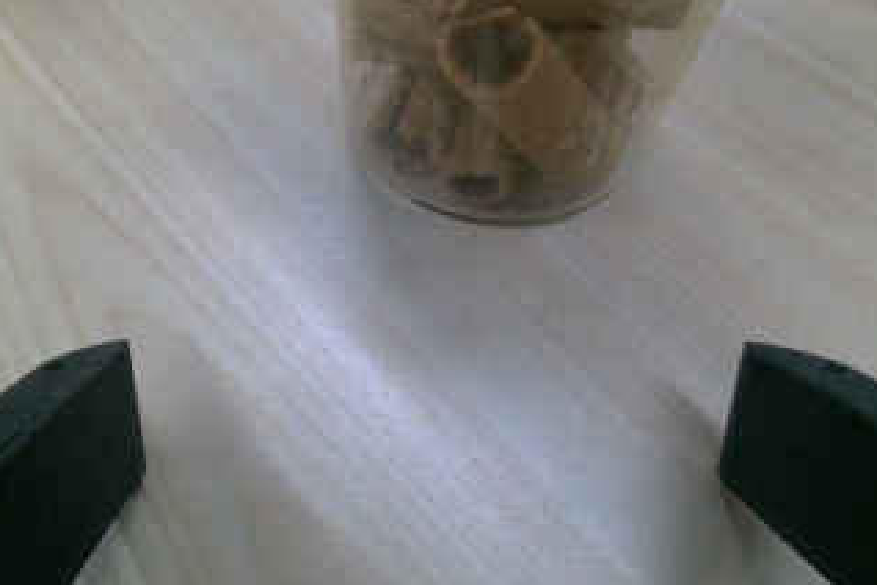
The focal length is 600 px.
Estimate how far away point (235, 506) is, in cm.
9.4
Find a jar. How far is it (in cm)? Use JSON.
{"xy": [508, 86], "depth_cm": 9.3}
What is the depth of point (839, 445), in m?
0.067
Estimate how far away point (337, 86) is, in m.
0.136
